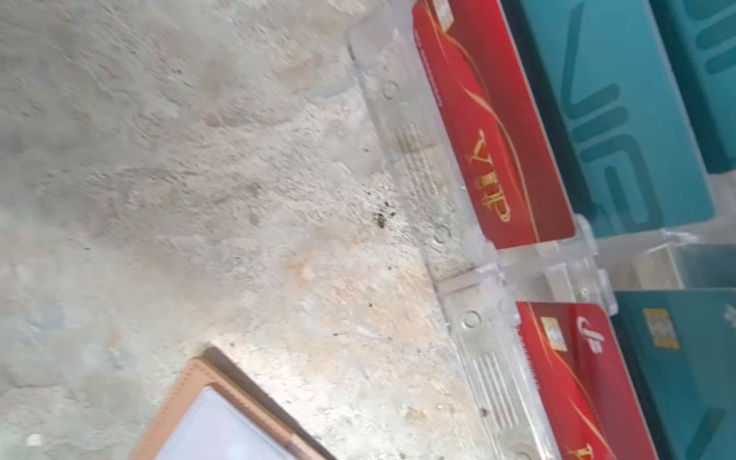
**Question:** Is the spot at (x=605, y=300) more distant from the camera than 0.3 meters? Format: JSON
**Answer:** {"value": false}

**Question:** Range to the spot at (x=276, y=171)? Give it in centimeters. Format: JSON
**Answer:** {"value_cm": 22.3}

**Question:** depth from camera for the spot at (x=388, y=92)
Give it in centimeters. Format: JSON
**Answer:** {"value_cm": 20.8}

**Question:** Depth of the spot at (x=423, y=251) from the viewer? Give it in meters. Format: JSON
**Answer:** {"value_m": 0.209}

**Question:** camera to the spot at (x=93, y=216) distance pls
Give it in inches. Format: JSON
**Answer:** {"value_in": 9.7}

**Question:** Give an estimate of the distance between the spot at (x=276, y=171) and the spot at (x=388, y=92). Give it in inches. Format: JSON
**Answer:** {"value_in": 2.4}

